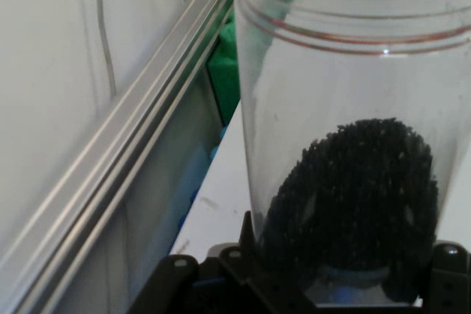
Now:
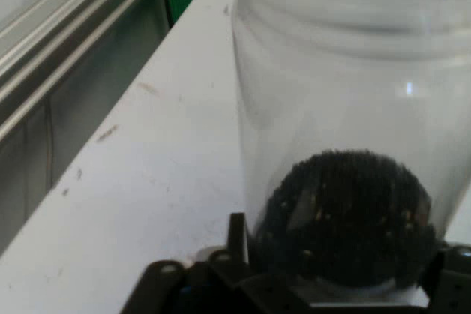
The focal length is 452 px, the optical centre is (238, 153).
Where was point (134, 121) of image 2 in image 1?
[201, 235]
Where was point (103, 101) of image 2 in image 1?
[163, 171]
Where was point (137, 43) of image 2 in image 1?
[187, 113]
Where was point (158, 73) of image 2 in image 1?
[215, 187]
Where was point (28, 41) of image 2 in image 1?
[108, 155]
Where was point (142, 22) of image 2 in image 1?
[190, 94]
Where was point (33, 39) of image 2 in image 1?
[111, 153]
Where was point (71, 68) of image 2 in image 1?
[141, 166]
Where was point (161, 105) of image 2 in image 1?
[221, 218]
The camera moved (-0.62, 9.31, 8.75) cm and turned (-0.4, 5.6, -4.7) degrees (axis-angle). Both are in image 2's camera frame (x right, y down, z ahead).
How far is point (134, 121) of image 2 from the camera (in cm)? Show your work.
Match in image 1: (201, 235)
Lens distortion: small
Without the rotation = (201, 235) rotated by (0.4, -5.6, 4.7) degrees = (150, 228)
Shift in y = 228 − 121 = 107 px
Pixels from centre = 228 − 153 = 75 px
Depth = (focal length × move down − pixels from centre × move ahead) / shift = (452 × 9.31 − 75 × 8.75) / 107 = (4208.12 − 656.25) / 107 = 3551.87 / 107 = 33.2 cm
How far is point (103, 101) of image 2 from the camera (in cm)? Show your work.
Match in image 1: (163, 171)
Lens distortion: small
Without the rotation = (163, 171) rotated by (0.4, -5.6, 4.7) degrees = (116, 160)
Shift in y = 160 − 101 = 59 px
Pixels from centre = 160 − 153 = 7 px
Depth = (focal length × move down − pixels from centre × move ahead) / shift = (452 × 9.31 − 7 × 8.75) / 59 = (4208.12 − 61.25) / 59 = 4146.87 / 59 = 70.3 cm
